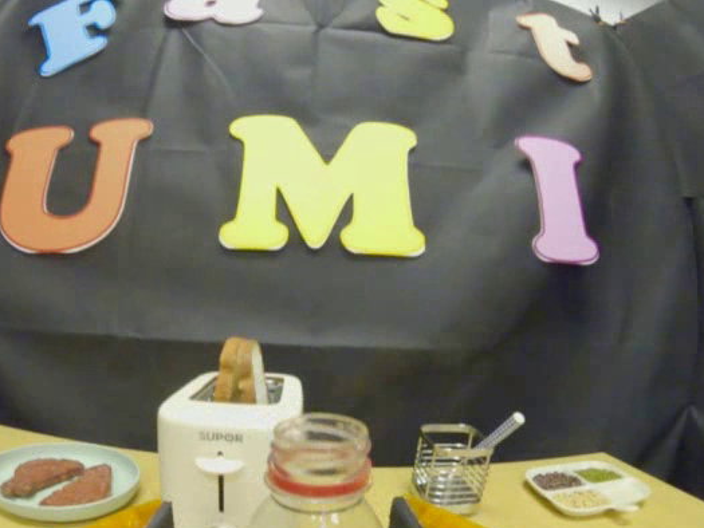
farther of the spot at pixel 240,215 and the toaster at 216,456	spot at pixel 240,215
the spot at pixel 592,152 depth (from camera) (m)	0.84
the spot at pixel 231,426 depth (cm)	28
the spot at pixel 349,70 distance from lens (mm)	814
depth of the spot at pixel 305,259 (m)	0.70
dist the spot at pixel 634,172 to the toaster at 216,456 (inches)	42
